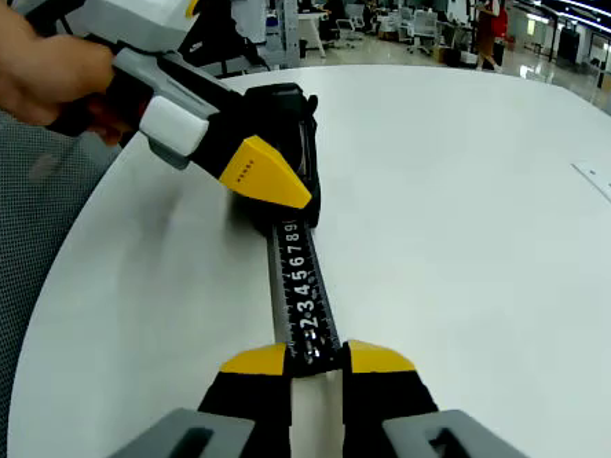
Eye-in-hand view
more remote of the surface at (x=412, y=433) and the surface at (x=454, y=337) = The surface at (x=454, y=337).
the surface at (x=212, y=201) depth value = 9.2 in.
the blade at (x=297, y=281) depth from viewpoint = 5.9 in.
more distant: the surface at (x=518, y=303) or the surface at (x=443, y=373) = The surface at (x=518, y=303).
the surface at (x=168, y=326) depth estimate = 6.0 in.
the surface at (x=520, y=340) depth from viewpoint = 5.0 in.
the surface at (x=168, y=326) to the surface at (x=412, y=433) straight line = 5.7 in.
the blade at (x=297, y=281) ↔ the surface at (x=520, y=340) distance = 5.4 in.
